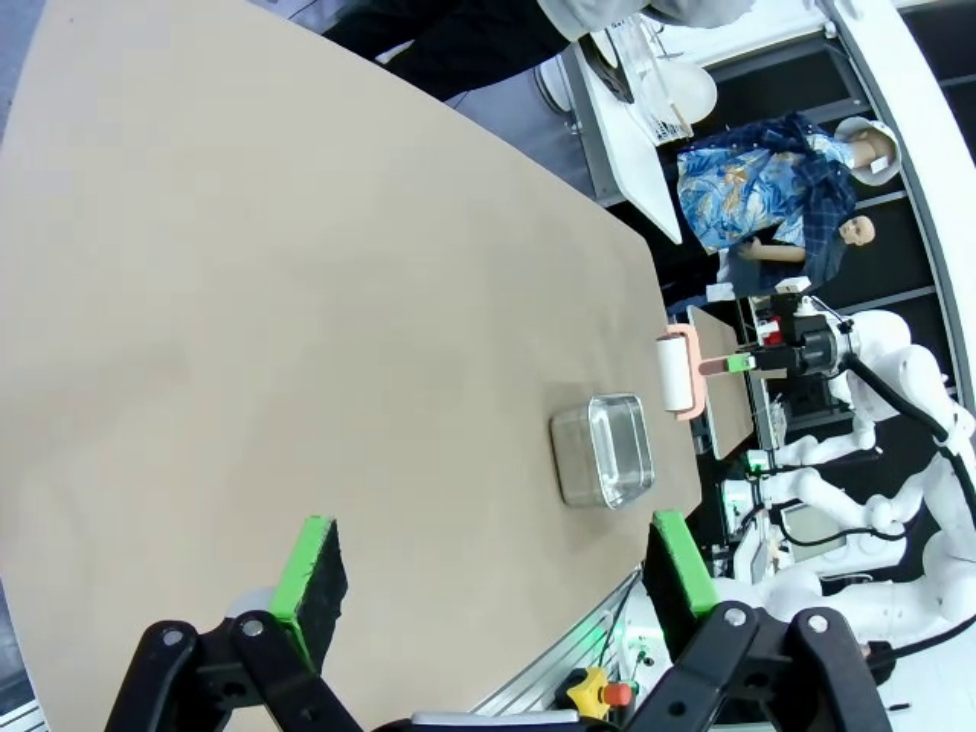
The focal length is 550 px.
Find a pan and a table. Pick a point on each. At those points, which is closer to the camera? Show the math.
Pan: pixel (603, 449), depth ≈ 59.3 cm
Table: pixel (307, 305), depth ≈ 36.3 cm
Depths: 36.3 < 59.3
Answer: table
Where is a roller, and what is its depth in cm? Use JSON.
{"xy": [671, 377], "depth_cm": 73.8}
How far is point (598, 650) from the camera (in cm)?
90.4
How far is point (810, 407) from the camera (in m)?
4.093
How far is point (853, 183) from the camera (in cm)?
159.7
